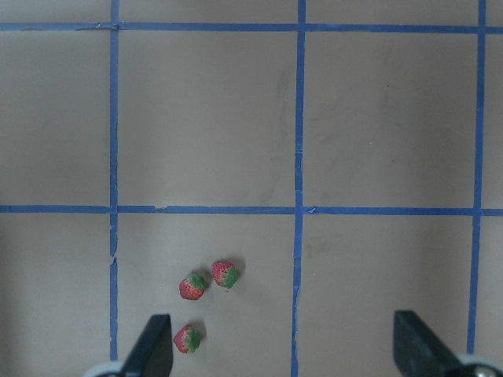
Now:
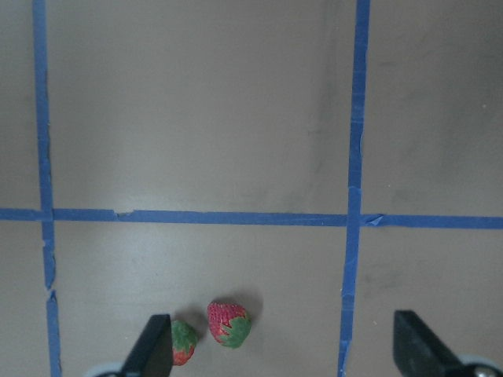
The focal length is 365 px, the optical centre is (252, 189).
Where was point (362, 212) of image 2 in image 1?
[304, 205]
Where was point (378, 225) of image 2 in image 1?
[313, 213]
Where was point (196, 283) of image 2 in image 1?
[204, 251]
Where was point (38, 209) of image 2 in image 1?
[108, 206]
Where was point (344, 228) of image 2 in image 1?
[293, 215]
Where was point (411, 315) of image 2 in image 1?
on the gripper
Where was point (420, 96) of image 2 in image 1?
[334, 137]
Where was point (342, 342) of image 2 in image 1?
[294, 287]
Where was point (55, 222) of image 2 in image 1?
[118, 214]
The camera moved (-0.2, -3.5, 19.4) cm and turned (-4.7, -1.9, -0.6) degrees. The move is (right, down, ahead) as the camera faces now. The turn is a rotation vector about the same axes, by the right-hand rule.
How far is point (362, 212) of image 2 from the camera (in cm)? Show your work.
Same point in image 1: (304, 205)
Lens distortion: small
With the camera's turn undone = (304, 205) rotated by (4.7, 1.9, 0.6) degrees = (316, 176)
Shift in x = 316 − 362 = -46 px
Pixels from centre = 316 − 252 = 64 px
Depth = (focal length × move right − pixels from centre × move ahead) ÷ shift = (365 × (-0.2) − 64 × 19.4) ÷ (-46) = (-73 − 1241.6) ÷ (-46) = -1314.6 ÷ (-46) = 28.6 cm
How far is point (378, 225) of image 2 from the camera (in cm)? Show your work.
Same point in image 1: (313, 213)
Lens distortion: small
With the camera's turn undone = (313, 213) rotated by (4.7, 1.9, 0.6) degrees = (325, 184)
Shift in x = 325 − 378 = -53 px
Pixels from centre = 325 − 252 = 73 px
Depth = (focal length × move right − pixels from centre × move ahead) ÷ shift = (365 × (-0.2) − 73 × 19.4) ÷ (-53) = (-73 − 1416.2) ÷ (-53) = -1489.2 ÷ (-53) = 28.1 cm
